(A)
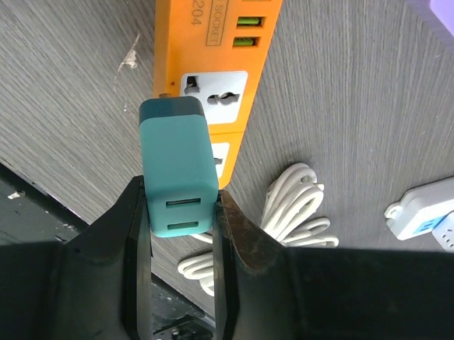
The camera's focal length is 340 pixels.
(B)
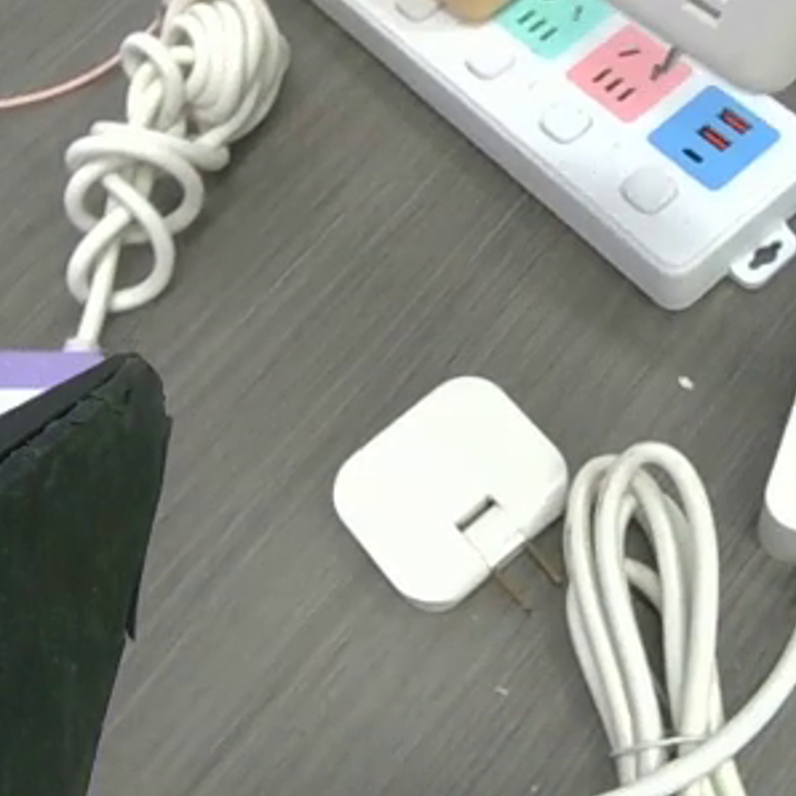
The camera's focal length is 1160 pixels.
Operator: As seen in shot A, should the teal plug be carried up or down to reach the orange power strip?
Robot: Up.
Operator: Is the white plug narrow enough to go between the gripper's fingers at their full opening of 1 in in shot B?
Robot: No.
